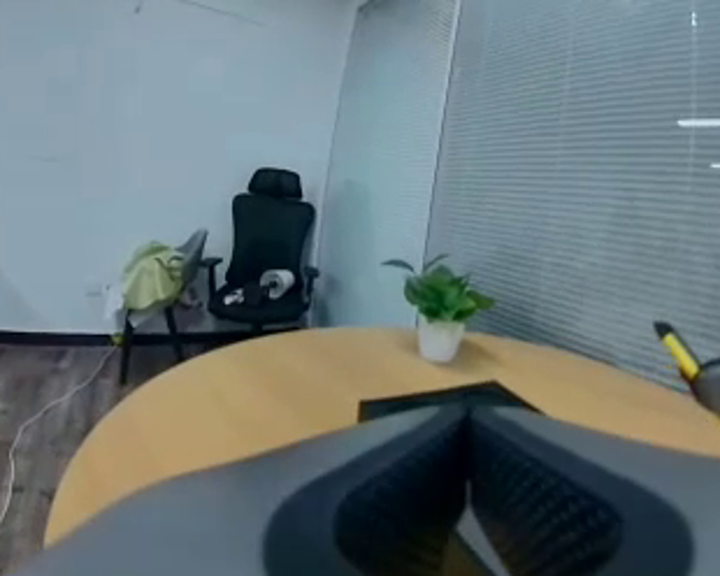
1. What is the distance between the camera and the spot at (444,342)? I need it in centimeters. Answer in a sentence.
In camera coordinates, the spot at (444,342) has a depth of 70.6 cm.
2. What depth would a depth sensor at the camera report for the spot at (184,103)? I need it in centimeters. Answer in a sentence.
Relative to the camera, the spot at (184,103) sits at a depth of 194.0 cm.
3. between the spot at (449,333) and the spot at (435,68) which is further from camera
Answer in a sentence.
Out of the spot at (449,333) and the spot at (435,68), the one further from the camera is the spot at (435,68).
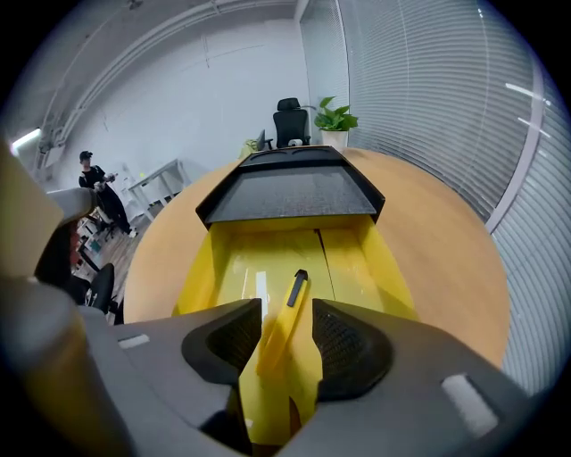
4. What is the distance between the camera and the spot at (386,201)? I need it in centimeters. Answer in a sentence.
In camera coordinates, the spot at (386,201) has a depth of 24.3 cm.
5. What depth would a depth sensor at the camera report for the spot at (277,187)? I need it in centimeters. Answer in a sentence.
Relative to the camera, the spot at (277,187) sits at a depth of 18.5 cm.
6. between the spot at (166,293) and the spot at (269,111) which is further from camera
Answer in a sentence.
Out of the spot at (166,293) and the spot at (269,111), the one further from the camera is the spot at (269,111).
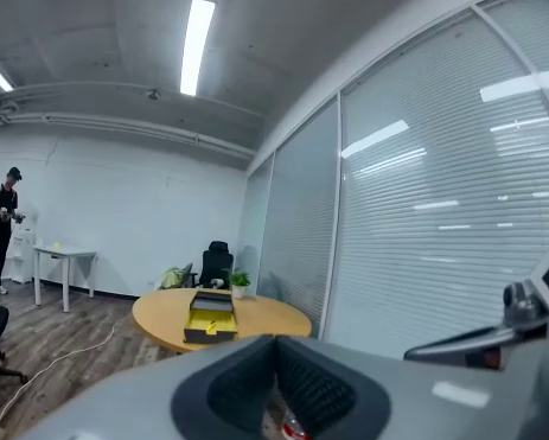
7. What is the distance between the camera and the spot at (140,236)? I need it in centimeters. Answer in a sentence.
In camera coordinates, the spot at (140,236) has a depth of 248.4 cm.
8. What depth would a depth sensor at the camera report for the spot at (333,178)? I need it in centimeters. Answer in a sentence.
Relative to the camera, the spot at (333,178) sits at a depth of 114.5 cm.
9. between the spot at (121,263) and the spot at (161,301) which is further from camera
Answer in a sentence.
Out of the spot at (121,263) and the spot at (161,301), the one further from the camera is the spot at (121,263).
